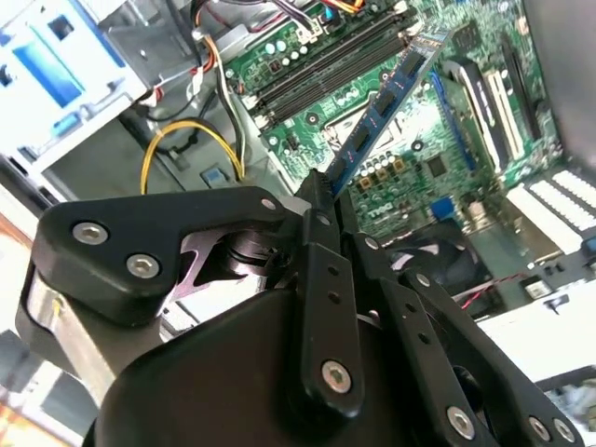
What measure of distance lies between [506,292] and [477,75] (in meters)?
0.16

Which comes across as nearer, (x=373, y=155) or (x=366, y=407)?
(x=366, y=407)

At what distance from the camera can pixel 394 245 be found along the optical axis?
1.169 ft

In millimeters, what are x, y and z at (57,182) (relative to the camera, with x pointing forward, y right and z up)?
(229, -150, 24)

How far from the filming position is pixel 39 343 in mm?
84

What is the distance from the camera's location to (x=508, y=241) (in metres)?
0.32

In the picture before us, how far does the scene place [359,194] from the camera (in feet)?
1.27

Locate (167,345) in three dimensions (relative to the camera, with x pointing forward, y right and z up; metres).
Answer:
(0.066, -0.023, -0.023)

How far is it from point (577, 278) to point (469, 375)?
220 millimetres

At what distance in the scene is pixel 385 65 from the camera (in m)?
0.32

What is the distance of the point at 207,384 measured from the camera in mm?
61

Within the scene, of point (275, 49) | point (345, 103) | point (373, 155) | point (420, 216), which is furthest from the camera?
point (420, 216)

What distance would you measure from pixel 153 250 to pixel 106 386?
1.06 inches

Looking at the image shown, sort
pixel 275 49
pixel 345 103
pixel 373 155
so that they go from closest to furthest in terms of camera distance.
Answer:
pixel 275 49, pixel 345 103, pixel 373 155

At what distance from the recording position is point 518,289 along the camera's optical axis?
267 millimetres

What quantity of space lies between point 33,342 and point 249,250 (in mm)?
58

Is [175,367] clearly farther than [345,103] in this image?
No

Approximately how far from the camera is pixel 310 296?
8.2 centimetres

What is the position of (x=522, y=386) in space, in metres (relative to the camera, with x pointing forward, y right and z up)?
(0.091, 0.056, -0.041)

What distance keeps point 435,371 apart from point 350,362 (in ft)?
0.07

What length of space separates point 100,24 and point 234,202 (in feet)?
0.47

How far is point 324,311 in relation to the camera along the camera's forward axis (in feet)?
0.26

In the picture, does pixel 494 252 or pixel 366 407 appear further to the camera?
pixel 494 252
